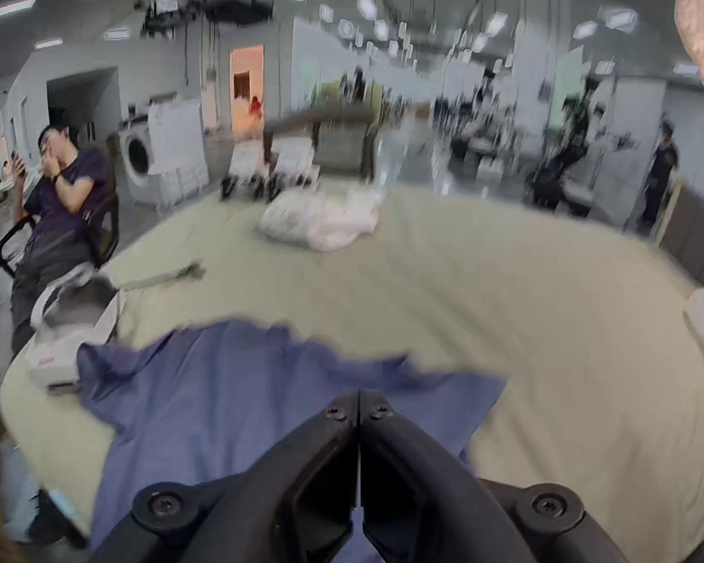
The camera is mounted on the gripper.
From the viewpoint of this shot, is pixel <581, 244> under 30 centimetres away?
No.

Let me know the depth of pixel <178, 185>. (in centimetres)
~176.3 centimetres.

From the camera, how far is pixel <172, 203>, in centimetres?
~182.6 centimetres.

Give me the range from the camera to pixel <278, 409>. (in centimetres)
~29.3 centimetres.

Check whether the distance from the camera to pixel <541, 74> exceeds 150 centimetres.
Yes.

